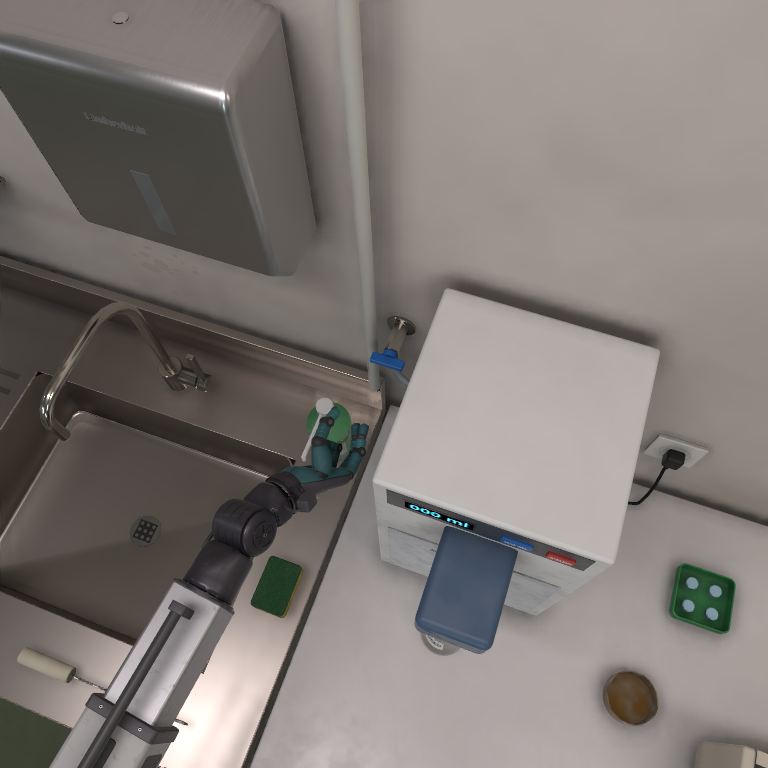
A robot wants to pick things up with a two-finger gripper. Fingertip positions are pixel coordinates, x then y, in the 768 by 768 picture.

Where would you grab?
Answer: [[257, 579], [300, 596]]

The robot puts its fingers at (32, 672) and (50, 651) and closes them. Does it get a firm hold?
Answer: Yes

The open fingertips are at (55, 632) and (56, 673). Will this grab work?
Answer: No

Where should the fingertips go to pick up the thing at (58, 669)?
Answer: [[44, 680], [59, 652]]

